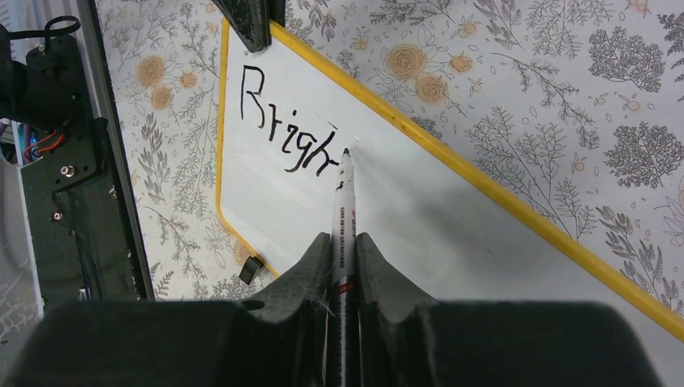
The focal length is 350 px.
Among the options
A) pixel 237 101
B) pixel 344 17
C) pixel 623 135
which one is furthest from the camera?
pixel 344 17

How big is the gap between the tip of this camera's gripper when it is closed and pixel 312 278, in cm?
5.7

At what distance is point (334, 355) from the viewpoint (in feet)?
0.326

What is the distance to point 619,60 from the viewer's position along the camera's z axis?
317 millimetres

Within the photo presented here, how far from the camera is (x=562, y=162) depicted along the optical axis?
0.313 meters

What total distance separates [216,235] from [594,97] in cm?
39.1

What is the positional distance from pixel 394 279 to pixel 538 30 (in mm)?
350

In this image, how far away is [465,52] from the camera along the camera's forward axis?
345mm

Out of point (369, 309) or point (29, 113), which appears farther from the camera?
point (29, 113)

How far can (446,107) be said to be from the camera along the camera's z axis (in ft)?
1.119

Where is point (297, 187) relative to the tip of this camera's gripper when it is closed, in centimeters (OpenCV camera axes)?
(-3.2, -2.5, 9.1)

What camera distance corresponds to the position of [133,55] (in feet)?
1.402

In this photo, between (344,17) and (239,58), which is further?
(344,17)

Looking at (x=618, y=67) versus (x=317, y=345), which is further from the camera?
(x=618, y=67)

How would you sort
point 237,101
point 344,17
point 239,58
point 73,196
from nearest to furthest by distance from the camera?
point 239,58 < point 237,101 < point 344,17 < point 73,196

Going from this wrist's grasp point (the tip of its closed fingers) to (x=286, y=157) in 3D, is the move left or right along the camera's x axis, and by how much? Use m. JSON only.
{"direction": "left", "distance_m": 0.038}

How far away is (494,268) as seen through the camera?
0.172 meters

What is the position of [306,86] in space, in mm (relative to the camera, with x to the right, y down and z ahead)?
(-21, -61, 191)

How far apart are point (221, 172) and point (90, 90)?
276mm

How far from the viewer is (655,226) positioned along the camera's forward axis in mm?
291

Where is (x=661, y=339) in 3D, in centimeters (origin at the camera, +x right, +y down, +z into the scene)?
(12.3, 5.5, 13.5)

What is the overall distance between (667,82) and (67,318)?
43.1 cm

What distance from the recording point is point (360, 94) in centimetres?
17.2

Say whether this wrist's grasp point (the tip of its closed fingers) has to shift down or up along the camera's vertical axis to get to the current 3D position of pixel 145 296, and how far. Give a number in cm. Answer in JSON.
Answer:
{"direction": "down", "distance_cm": 8.9}

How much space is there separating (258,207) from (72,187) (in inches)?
11.18

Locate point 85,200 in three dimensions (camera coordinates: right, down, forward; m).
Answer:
(-0.307, 0.003, 0.407)

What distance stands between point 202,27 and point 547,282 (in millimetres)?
438
